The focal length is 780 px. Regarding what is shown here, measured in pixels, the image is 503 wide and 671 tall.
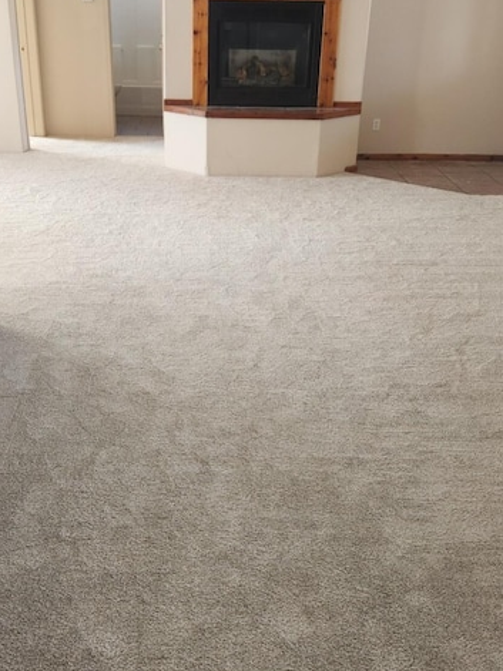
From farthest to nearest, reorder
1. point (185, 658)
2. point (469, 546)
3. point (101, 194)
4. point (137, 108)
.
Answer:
point (137, 108)
point (101, 194)
point (469, 546)
point (185, 658)

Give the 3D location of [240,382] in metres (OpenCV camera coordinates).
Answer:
(-0.05, 0.20, 3.29)

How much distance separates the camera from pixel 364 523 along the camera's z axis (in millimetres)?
2457

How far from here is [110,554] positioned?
226 cm

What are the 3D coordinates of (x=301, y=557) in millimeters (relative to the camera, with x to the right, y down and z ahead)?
(146, 655, 2288)

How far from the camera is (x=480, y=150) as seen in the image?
25.6ft

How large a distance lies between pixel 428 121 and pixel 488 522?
5.88 m

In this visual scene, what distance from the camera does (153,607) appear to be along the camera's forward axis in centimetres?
207

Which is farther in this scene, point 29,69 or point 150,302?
point 29,69

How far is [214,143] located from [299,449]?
14.4 ft

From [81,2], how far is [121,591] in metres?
7.24

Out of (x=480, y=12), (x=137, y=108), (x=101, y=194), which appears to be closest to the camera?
(x=101, y=194)

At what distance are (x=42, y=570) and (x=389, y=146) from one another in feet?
20.9

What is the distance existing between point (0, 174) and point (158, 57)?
13.4 feet

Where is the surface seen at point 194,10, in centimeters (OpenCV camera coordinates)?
(-47, -267, 653)

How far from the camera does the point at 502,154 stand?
7842mm

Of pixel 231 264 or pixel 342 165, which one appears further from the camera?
pixel 342 165

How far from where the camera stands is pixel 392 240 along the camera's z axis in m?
5.21

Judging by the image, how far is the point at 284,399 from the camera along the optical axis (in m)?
3.18

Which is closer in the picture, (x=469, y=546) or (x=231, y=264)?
(x=469, y=546)

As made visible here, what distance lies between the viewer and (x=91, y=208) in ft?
18.7

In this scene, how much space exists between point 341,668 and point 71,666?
664 mm

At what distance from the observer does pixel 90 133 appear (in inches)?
331
